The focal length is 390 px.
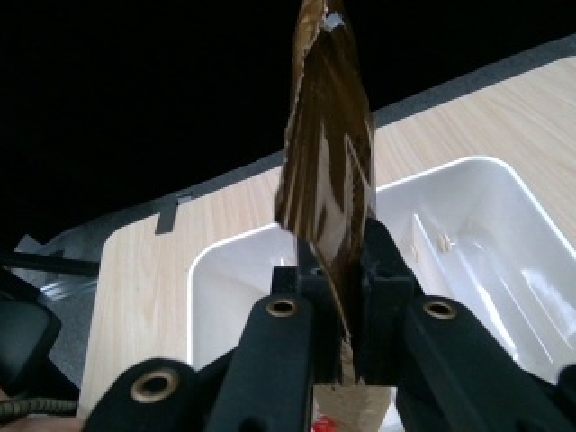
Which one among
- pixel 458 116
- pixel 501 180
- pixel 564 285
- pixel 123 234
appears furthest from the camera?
pixel 123 234

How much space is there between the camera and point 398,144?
1.392ft

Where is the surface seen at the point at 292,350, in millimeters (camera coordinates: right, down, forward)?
(1, 21, 63)

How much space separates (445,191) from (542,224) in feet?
0.238

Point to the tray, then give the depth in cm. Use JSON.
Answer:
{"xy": [495, 180], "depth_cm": 26.7}

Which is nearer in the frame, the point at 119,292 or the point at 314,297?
the point at 314,297

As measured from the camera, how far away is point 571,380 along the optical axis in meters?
0.057

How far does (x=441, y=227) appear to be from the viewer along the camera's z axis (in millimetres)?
317

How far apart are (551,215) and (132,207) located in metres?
1.224

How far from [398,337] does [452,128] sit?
15.23 inches

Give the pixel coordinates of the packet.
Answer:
(326, 171)

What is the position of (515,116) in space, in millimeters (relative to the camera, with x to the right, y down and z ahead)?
(236, -104, 397)

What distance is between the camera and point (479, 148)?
0.387 m

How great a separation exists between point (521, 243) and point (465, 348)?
0.241 m

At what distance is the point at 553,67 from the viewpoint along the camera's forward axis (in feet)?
1.385

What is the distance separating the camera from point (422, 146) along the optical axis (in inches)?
16.24

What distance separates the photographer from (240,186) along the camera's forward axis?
46.9 cm

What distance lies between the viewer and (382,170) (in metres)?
0.411
